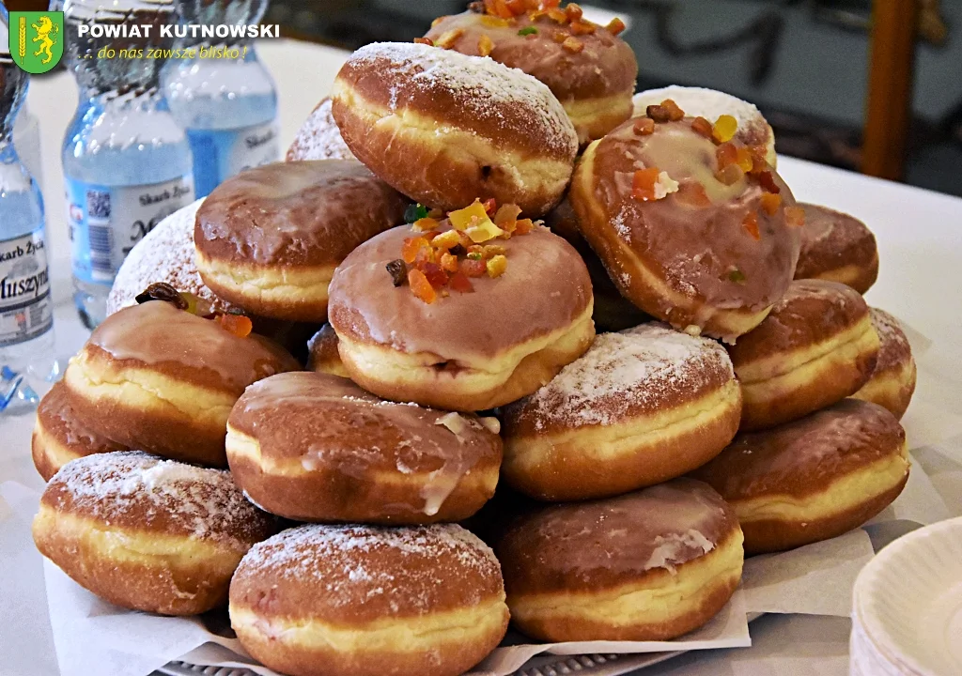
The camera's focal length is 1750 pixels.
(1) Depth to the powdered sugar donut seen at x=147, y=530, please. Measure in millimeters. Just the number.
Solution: 606
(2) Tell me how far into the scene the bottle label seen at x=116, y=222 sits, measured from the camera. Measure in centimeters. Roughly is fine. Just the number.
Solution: 83
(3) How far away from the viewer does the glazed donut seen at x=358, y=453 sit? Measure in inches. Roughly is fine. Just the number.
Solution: 23
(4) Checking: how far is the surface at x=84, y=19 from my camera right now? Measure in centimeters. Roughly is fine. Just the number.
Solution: 87
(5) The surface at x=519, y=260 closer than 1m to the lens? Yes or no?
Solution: yes
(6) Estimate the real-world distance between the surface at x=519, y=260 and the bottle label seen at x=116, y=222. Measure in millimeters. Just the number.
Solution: 279
